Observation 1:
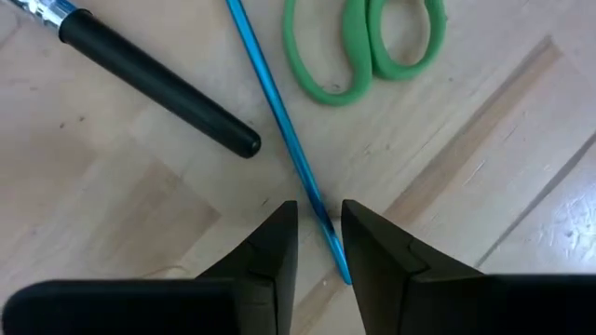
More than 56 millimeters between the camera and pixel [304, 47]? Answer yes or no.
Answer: yes
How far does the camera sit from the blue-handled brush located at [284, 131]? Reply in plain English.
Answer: Looking through the camera, the blue-handled brush located at [284, 131] is about 103 millimeters away.
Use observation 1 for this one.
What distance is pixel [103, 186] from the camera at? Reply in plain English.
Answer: Along the camera's viewing axis, pixel [103, 186] is 100 millimeters out.
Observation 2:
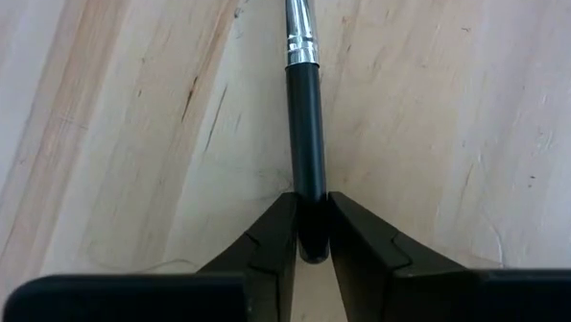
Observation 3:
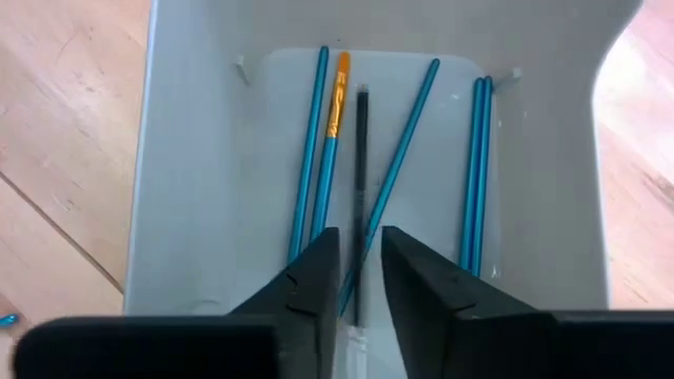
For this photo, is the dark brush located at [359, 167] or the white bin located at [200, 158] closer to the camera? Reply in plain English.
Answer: Of the dark brush located at [359, 167] and the white bin located at [200, 158], nearest the camera position is the white bin.
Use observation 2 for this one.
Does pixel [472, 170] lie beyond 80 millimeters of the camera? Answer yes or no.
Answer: yes
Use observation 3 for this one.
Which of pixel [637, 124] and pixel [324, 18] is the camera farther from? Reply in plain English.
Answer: Between pixel [637, 124] and pixel [324, 18], the one lying at greater depth is pixel [637, 124].
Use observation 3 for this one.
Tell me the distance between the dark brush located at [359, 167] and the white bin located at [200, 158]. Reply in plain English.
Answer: Measured in 3D, the distance from the dark brush located at [359, 167] to the white bin located at [200, 158] is 75 millimeters.
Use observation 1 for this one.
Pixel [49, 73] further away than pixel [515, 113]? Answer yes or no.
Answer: no
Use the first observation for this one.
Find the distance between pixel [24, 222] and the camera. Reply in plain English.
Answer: Looking through the camera, pixel [24, 222] is about 98 millimeters away.
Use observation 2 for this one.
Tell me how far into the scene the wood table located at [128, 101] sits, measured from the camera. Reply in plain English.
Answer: In camera coordinates, the wood table located at [128, 101] has a depth of 117 millimeters.
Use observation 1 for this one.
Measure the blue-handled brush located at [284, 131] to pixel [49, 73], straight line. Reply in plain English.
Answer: distance from the blue-handled brush located at [284, 131] to pixel [49, 73] is roughly 76 millimeters
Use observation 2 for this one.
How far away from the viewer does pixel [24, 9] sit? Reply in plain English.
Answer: The camera depth at pixel [24, 9] is 124 millimeters.
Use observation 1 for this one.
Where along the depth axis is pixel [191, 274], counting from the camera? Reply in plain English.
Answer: The camera is separated from pixel [191, 274] by 106 millimeters.
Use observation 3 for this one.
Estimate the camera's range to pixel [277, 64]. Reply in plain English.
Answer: Pixel [277, 64] has a depth from the camera of 170 millimeters.
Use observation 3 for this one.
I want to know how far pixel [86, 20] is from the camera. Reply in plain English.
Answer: Measured from the camera, pixel [86, 20] is 167 millimeters away.
